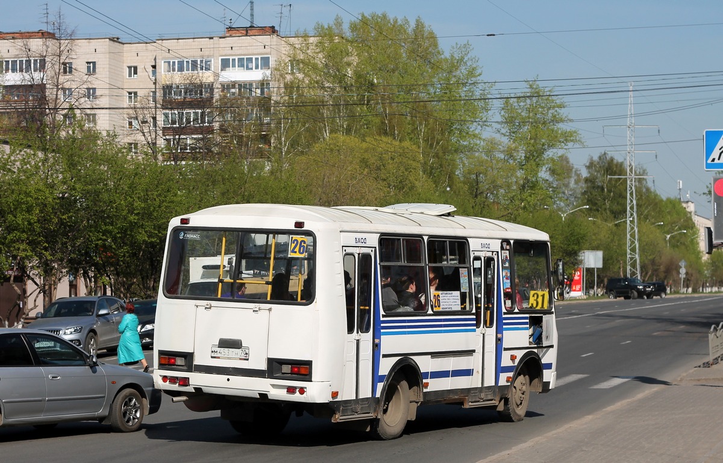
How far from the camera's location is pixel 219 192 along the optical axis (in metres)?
43.2

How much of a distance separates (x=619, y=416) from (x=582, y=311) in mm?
38791

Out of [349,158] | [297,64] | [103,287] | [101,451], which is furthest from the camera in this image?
[297,64]

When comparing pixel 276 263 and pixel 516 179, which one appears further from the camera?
pixel 516 179

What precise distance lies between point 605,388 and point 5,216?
19.5 metres

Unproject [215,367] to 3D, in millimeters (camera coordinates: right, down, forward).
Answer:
(-1592, 1480, 10539)

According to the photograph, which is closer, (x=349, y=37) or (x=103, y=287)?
(x=103, y=287)

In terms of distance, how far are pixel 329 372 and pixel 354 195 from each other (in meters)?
43.2

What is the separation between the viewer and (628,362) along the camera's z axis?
2388cm

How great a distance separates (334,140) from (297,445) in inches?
1890

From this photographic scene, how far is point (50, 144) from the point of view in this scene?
3369 centimetres

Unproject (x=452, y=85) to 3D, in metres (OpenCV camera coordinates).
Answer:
(6.51, -10.44, 69.44)

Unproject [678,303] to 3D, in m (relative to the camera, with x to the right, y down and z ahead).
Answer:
(22.15, 5.03, 67.56)

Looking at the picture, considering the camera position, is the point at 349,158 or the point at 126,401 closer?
the point at 126,401

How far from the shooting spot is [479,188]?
73.0 meters

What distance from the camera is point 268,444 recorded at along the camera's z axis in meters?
11.2

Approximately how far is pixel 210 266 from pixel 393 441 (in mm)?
2986

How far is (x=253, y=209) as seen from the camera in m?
11.0

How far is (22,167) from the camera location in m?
30.2

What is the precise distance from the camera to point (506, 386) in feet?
44.1

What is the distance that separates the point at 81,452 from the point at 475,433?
16.5ft

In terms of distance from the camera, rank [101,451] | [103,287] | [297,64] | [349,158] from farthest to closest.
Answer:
[297,64], [349,158], [103,287], [101,451]

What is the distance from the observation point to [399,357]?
1135 cm
